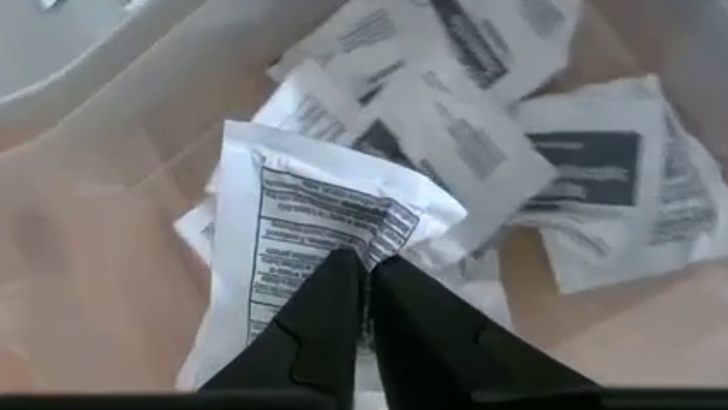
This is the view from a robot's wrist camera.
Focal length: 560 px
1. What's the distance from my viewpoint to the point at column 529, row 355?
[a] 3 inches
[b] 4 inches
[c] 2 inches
a
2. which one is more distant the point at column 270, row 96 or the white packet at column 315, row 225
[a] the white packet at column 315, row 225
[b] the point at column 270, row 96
b
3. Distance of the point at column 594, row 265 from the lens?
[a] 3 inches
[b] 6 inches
b
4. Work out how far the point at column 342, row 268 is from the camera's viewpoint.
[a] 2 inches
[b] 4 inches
b
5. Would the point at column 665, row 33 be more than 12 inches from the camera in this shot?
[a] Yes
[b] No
b
